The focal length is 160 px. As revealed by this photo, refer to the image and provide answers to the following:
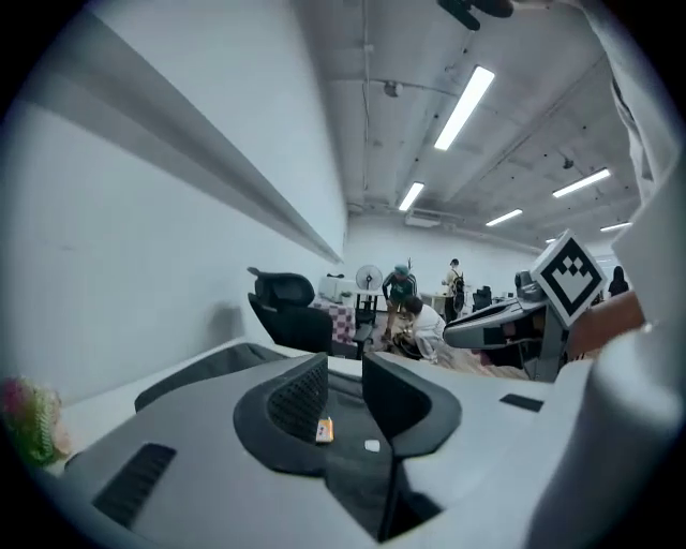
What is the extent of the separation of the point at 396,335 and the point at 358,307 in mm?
1182

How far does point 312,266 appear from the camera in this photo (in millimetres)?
2153

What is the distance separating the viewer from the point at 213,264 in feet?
1.992

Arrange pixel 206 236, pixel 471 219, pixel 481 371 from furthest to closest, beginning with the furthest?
pixel 471 219 → pixel 481 371 → pixel 206 236

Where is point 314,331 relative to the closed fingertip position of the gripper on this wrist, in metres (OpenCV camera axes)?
(-0.128, 0.187, 0.545)

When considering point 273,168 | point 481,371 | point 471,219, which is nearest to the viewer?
point 273,168

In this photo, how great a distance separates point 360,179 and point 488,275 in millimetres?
5074

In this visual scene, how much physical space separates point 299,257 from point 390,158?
2.595 m

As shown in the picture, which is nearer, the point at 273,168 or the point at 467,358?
the point at 273,168

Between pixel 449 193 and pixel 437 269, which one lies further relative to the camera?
pixel 437 269

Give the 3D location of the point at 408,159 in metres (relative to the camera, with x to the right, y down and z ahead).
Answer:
(1.245, -2.195, 2.553)

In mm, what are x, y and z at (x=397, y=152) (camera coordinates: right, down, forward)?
(971, -2201, 2423)

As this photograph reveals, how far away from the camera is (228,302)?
2.363ft

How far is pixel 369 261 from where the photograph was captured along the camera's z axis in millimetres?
4634

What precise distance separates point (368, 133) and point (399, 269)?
2.236m

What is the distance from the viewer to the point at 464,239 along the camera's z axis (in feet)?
14.876

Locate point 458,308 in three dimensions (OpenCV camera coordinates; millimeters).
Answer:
(2815, 818, 3429)

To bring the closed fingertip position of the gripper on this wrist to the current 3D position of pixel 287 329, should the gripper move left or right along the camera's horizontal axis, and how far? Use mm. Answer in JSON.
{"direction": "left", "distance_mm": 267}

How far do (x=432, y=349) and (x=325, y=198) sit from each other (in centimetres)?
237.9

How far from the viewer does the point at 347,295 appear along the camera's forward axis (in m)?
1.779

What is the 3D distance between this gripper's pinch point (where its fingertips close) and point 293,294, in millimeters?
584

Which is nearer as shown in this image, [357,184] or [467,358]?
[467,358]

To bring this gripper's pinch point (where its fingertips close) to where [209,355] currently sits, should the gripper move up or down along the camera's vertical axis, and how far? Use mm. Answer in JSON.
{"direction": "down", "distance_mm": 124}

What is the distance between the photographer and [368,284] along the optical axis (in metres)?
4.410

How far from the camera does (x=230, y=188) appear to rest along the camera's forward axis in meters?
0.628

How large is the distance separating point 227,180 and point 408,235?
4.830 metres

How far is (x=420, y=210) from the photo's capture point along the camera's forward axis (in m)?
3.992
